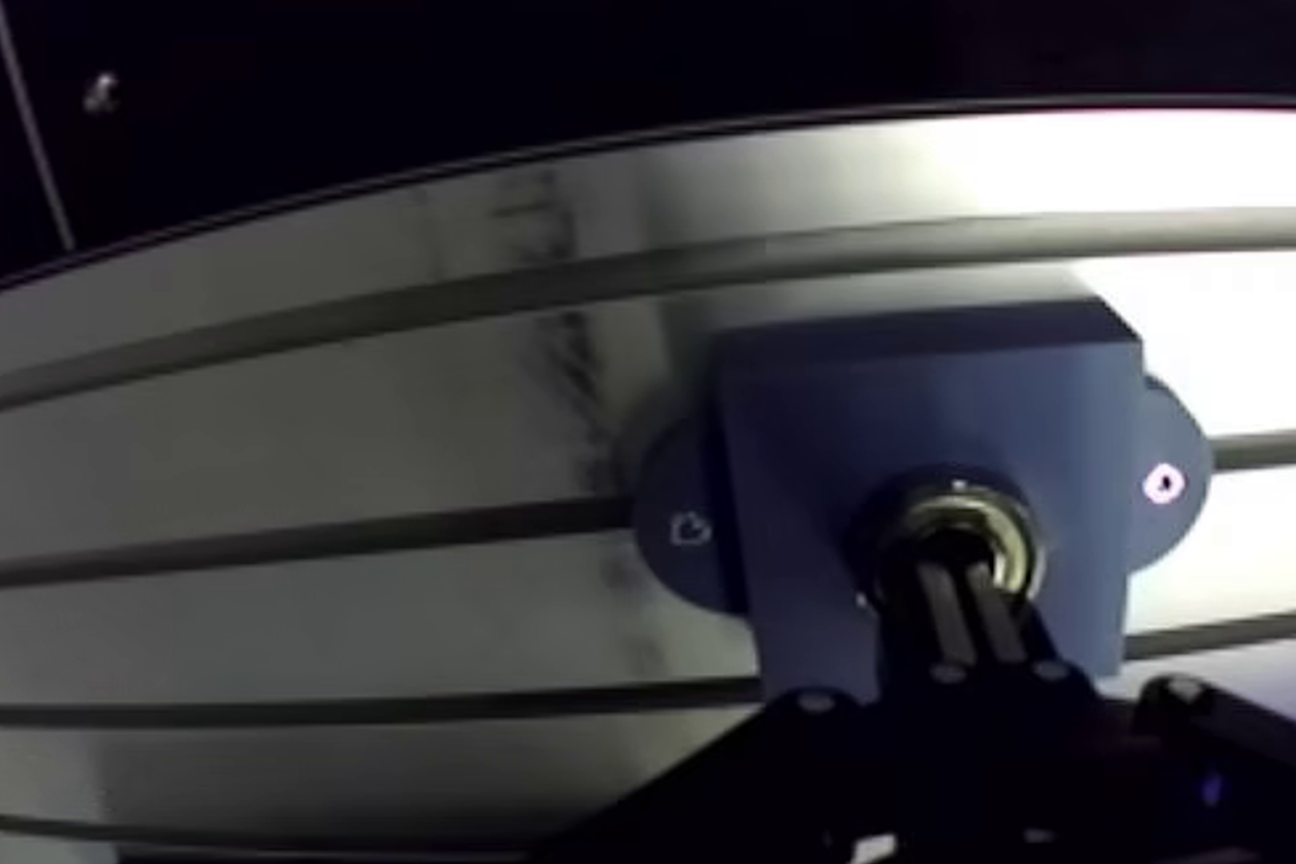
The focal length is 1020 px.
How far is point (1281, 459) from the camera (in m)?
0.208
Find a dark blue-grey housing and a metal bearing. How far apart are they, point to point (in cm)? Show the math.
Dark blue-grey housing: pixel (820, 446), depth ≈ 17.6 cm
Metal bearing: pixel (939, 502), depth ≈ 17.5 cm
Gap across the image ≈ 2.3 cm
Depth gap = 17.6 − 17.5 = 0.1 cm
Straight-line distance = √(gap across the image² + depth gap²) = √(2.3² + 0.1²) = 2.3 cm
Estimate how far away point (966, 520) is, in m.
0.176
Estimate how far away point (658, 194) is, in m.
0.179
